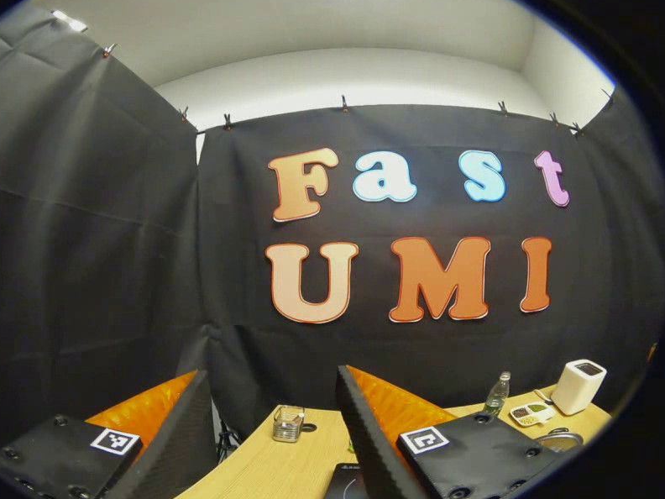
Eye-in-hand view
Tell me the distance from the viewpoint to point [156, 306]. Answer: approx. 70.3 centimetres
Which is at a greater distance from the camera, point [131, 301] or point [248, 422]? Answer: point [248, 422]
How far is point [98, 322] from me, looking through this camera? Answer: approx. 45.7 centimetres
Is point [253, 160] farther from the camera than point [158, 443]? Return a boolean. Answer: true
